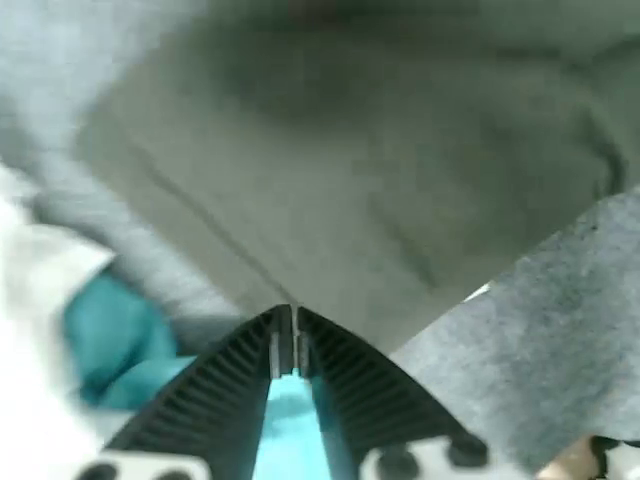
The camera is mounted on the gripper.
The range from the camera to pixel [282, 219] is 7.8 in.
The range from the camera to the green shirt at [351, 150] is 7.4 in.
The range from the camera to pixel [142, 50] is 7.1 in.
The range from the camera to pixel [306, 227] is 7.8 in.
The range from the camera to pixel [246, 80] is 7.2 in.
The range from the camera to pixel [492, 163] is 7.3 in.
